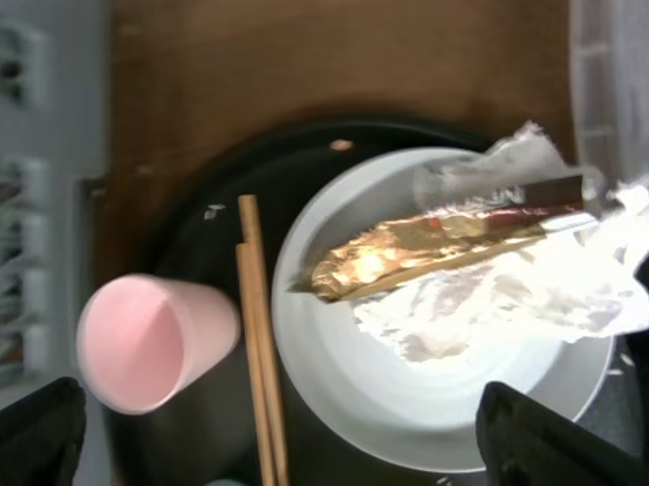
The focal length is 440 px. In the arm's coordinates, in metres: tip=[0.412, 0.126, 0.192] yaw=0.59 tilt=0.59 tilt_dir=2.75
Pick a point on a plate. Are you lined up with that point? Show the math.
Plate: pixel (398, 407)
Going straight down, the gripper lands at: (384, 315)
Error right in the image ≈ 0.006 m
Error up in the image ≈ -0.058 m
Image right, in the arm's axes = (cos(yaw), sin(yaw)) = (cos(0.59), sin(0.59)) = (0.831, 0.556)
Image up, in the arm's axes = (-sin(yaw), cos(yaw)) = (-0.556, 0.831)
Move = error right × image right + error up × image up = 0.006 × (0.831, 0.556) + (-0.058) × (-0.556, 0.831) = (0.037, -0.045) m
Target = tip + move = (0.412, 0.126) + (0.037, -0.045) = (0.449, 0.081) m
Length of the move = √(0.037² + (-0.045)²) = 0.058 m
Lined up (within 0.02 m)? 0.058 ≥ 0.02, so no
